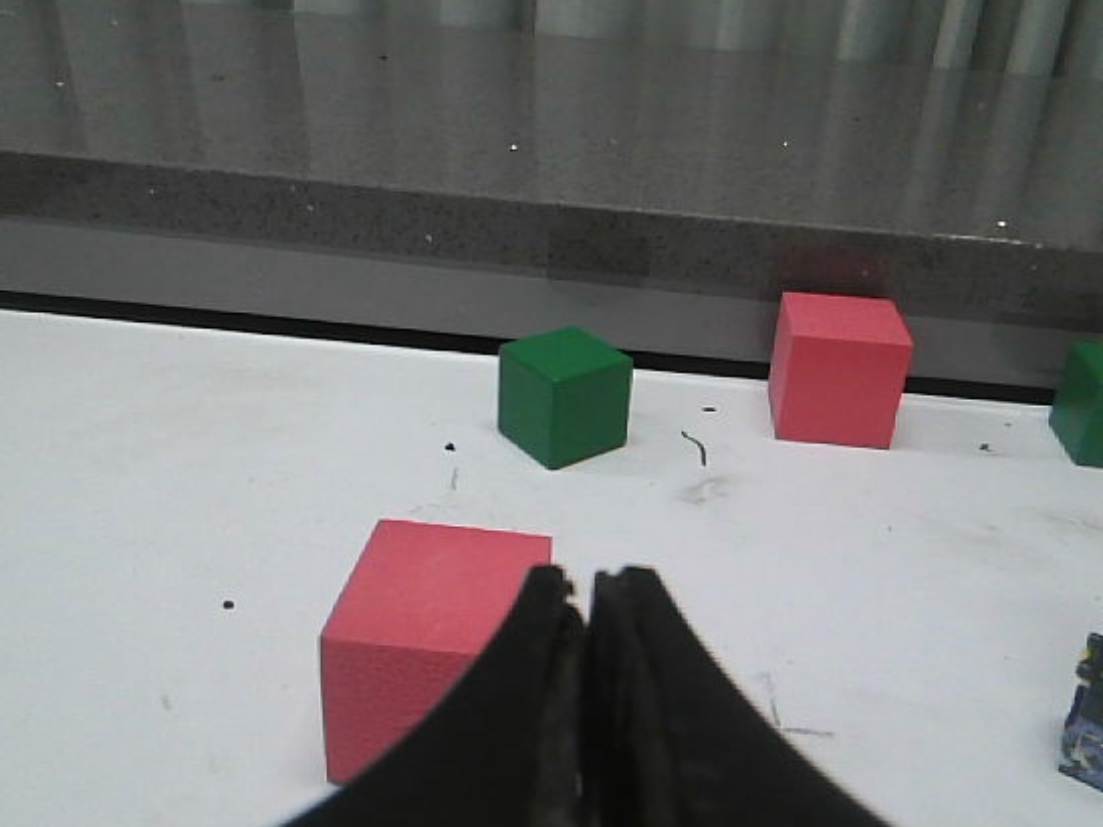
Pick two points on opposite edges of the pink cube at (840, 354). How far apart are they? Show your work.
Physical size ≈ 7.8 cm
Endpoints: (833, 442), (846, 297)
Apparent size = √((846 - 833)² + (442 - 297)²) = 146 px
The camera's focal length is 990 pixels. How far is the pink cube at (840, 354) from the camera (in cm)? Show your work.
Distance from the camera = focal length · physical size / apparent size = 990 · 7.8 / 146 = 52.9 cm
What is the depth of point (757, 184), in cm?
60.3
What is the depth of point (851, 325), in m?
0.507
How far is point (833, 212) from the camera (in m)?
0.562
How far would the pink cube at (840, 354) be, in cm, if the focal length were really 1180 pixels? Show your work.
Distance from the camera = focal length · physical size / apparent size = 1180 · 7.8 / 146 = 63.0 cm
